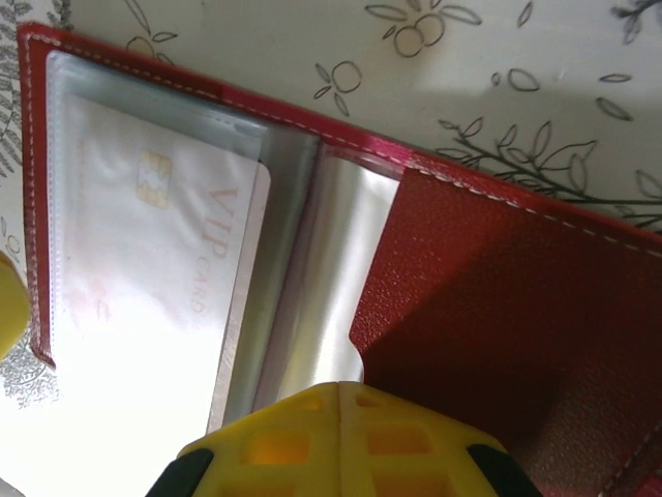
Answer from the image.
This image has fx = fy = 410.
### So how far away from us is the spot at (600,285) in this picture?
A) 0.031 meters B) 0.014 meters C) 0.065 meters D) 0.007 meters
C)

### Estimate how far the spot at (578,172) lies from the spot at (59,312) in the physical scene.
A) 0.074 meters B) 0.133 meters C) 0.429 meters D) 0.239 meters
B)

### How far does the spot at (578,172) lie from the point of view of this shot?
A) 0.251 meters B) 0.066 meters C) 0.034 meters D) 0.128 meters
B)

